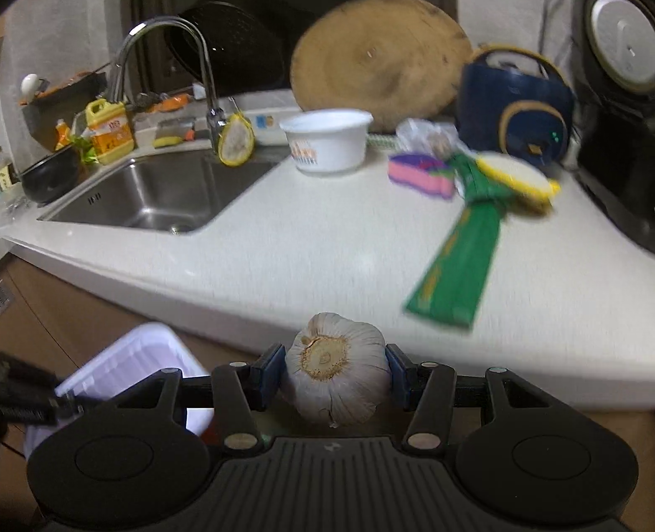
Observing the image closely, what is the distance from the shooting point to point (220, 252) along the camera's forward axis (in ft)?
1.07

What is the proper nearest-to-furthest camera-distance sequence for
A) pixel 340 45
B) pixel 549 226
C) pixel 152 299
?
pixel 152 299, pixel 549 226, pixel 340 45

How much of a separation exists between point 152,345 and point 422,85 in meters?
0.61

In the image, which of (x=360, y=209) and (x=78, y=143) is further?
(x=78, y=143)

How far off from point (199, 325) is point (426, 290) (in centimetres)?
21.1

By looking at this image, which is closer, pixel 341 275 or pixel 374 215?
pixel 341 275

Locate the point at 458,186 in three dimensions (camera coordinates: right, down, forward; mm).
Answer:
(179, -110, 391)

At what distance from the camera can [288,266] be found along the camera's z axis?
0.980ft

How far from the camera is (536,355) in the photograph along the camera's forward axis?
0.628ft

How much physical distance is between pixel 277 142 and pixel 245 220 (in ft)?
1.31

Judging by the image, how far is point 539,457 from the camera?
4.2cm

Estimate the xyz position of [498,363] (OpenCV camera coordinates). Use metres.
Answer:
(0.122, 0.069, 0.191)

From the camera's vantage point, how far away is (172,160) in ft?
2.61

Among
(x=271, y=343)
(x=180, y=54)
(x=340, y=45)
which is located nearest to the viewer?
(x=271, y=343)

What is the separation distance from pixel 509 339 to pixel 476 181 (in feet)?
0.64

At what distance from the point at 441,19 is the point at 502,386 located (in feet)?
2.20

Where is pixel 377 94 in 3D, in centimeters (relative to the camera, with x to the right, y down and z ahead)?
(10.1, -35.2, 56.6)

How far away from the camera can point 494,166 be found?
1.065 feet

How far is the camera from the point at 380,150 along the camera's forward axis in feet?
1.83

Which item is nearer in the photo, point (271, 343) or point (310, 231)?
point (271, 343)

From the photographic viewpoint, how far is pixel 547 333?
0.21 meters

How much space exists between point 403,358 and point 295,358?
4.3 cm

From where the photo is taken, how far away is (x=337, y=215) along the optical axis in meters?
0.37
